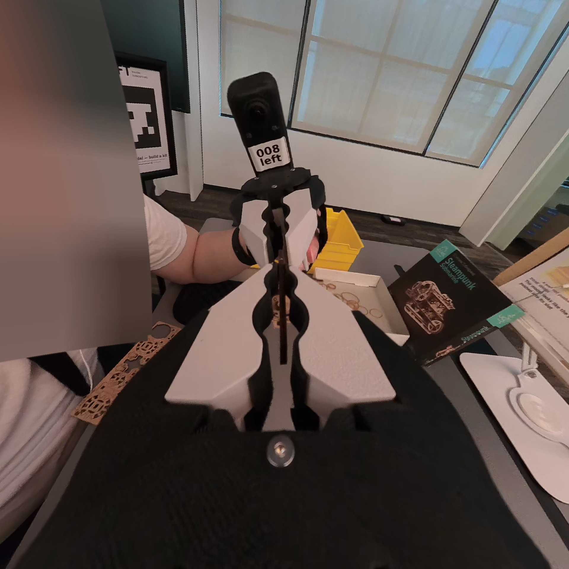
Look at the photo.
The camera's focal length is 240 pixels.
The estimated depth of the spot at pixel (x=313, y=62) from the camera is 224.0 centimetres.
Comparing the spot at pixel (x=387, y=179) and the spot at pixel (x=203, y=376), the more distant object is the spot at pixel (x=387, y=179).
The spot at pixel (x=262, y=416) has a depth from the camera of 33.0 centimetres.
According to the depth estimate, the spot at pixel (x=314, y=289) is 10.7 centimetres from the camera.
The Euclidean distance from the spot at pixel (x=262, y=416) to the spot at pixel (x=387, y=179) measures 313.4 centimetres.
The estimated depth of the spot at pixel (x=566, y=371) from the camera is 29.7 centimetres.
